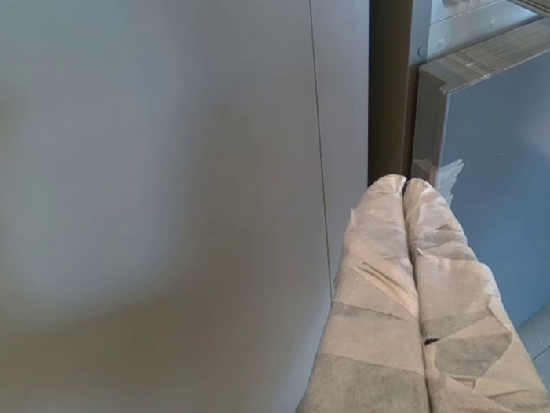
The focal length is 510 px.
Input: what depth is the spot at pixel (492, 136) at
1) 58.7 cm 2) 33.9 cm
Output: 1)
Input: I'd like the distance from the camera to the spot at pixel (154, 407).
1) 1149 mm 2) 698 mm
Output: 2)
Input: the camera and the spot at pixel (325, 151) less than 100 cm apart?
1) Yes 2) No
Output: 1)
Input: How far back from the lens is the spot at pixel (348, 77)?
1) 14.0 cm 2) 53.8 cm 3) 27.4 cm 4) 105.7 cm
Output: 2)
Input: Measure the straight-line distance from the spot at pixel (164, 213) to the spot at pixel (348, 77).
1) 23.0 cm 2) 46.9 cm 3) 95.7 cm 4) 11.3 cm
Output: 1)
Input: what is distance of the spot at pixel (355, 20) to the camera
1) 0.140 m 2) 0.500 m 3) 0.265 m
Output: 2)
